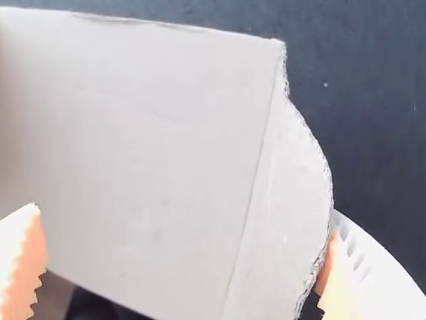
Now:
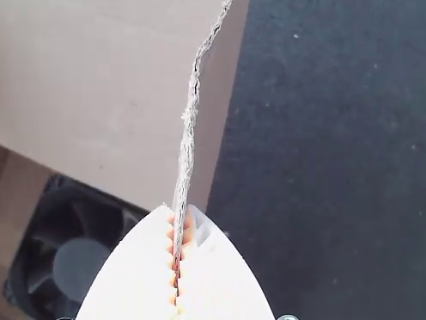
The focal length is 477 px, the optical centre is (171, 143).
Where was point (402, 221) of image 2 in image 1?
out of view
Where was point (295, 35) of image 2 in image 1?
[325, 84]
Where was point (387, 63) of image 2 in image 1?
out of view
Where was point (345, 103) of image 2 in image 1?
[383, 155]
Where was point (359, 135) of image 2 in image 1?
[399, 189]
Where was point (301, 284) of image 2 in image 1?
out of view
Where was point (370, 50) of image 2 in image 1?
[407, 89]
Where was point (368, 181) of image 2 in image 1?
[411, 237]
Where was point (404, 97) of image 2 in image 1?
out of view
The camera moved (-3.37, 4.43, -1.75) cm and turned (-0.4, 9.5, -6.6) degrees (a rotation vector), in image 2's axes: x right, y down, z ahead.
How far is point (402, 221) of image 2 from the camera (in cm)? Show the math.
Same point in image 1: out of view, so can't triangulate
Depth ~ 27.1 cm
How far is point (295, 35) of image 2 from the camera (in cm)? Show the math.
Same point in image 1: (325, 84)
Lens distortion: too large to triangulate
Depth ~ 31.2 cm
